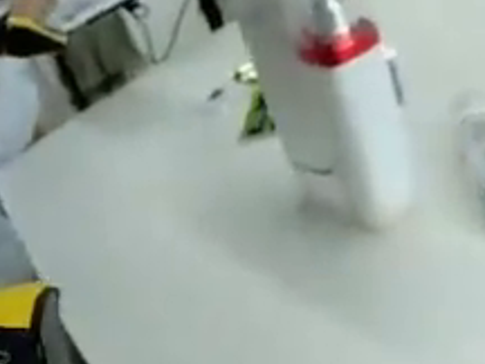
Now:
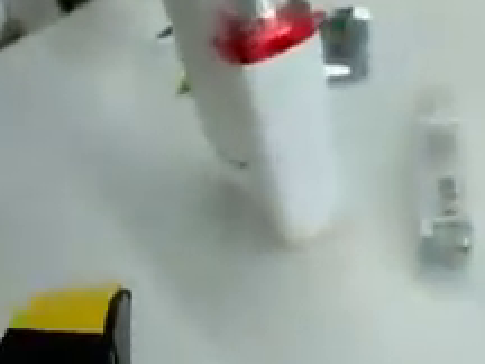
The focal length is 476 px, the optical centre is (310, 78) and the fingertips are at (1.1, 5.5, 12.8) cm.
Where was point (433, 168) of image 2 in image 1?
[480, 143]
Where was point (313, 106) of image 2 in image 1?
[383, 97]
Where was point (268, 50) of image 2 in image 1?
[351, 52]
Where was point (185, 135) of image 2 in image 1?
[253, 169]
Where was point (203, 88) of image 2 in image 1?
[283, 109]
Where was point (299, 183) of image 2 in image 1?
[382, 169]
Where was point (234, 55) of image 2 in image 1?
[322, 61]
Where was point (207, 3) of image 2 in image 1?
[293, 26]
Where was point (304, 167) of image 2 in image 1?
[384, 155]
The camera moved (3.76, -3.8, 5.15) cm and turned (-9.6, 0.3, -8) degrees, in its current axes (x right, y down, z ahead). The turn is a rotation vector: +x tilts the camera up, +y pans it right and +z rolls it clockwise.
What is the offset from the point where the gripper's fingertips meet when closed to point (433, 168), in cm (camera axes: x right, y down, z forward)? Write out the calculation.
Match in image 1: (480, 143)
Lens distortion: small
With the camera's turn undone = (480, 143) rotated by (9.6, -0.3, 8) degrees = (470, 86)
Shift in y = 86 - 168 = -82 px
Pixels from centre = 86 - 78 = 8 px
Depth = (focal length × move down - pixels from centre × move ahead) / shift = (476 × (-3.8) - 8 × 5.15) / (-82) = (-1808.8 - 41.2) / (-82) = -1850 / (-82) = 22.6 cm
Right of the camera ≈ 6.1 cm
Down from the camera ≈ 4.4 cm
Offset = (right, down, depth) - fingertips = (6.1, 4.4, 22.6) - (1.1, 5.5, 12.8) = (5.0, -1.1, 9.8) cm
Would closing now pinch that exact spot? no
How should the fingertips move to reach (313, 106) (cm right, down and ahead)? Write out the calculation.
Match in image 1: (383, 97)
Lens distortion: small
With the camera's turn undone = (383, 97) rotated by (9.6, -0.3, 8) degrees = (383, 27)
Shift in y = 27 - 106 = -79 px
Pixels from centre = 27 - 78 = -51 px
Depth = (focal length × move down - pixels from centre × move ahead) / shift = (476 × (-3.8) - (-51) × 5.15) / (-79) = (-1808.8 - (-262.65)) / (-79) = -1546.15 / (-79) = 19.6 cm
Right of the camera = (x - centre x) × depth / focal length = (313 - 310) × 19.6 / 476 = 0.1 cm
Down from the camera = (y - centre y) × depth / focal length = (106 - 78) × 19.6 / 476 = 1.2 cm
Offset = (right, down, depth) - fingertips = (0.1, 1.2, 19.6) - (1.1, 5.5, 12.8) = (-1.0, -4.3, 6.8) cm
Would closing now pinch that exact spot? no
